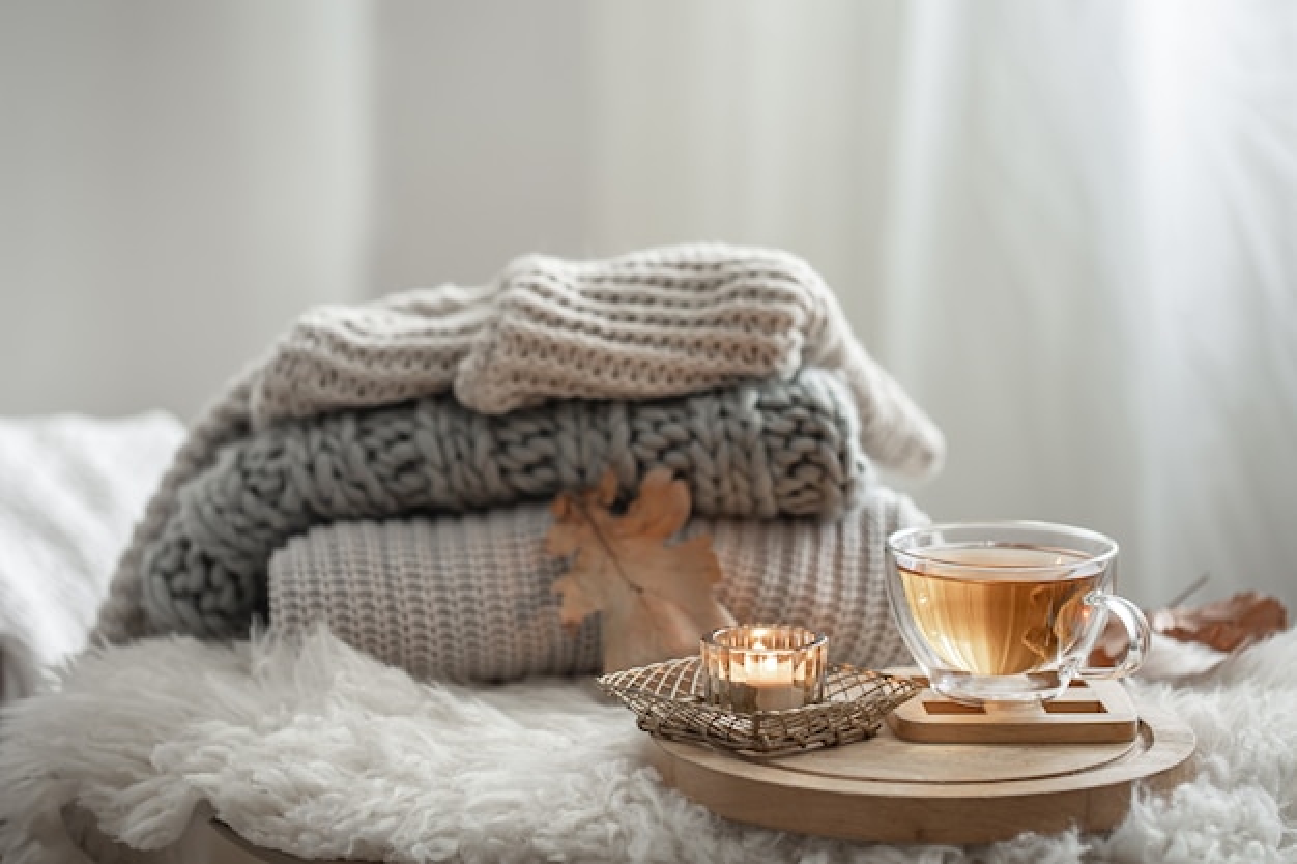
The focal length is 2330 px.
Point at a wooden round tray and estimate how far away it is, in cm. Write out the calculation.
Pixel: (933, 784)
Edges: (676, 788), (1190, 771)
Span in pixels = √((1190 - 676)² + (788 - 771)²) = 514 px
Physical span ≈ 22.3 cm
Depth = focal length · physical span / span in pixels = 2330 · 22.3 / 514 = 101.1 cm
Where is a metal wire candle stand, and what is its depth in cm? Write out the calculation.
Pixel: (755, 732)
Edges: (597, 682), (912, 695)
Span in pixels = √((912 - 597)² + (695 - 682)²) = 315 px
Physical span ≈ 14.4 cm
Depth = focal length · physical span / span in pixels = 2330 · 14.4 / 315 = 106.5 cm
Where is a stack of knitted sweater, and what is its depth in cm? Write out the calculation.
Pixel: (527, 419)
Edges: (141, 525), (912, 407)
Span in pixels = √((912 - 141)² + (525 - 407)²) = 780 px
Physical span ≈ 42.6 cm
Depth = focal length · physical span / span in pixels = 2330 · 42.6 / 780 = 127.3 cm
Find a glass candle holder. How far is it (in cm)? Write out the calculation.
Pixel: (765, 668)
Edges: (705, 668), (825, 666)
Span in pixels = √((825 - 705)² + (668 - 666)²) = 120 px
Physical span ≈ 5.6 cm
Depth = focal length · physical span / span in pixels = 2330 · 5.6 / 120 = 108.7 cm
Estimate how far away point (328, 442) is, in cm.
127.8
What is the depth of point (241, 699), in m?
1.178
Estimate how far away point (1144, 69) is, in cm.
164.1
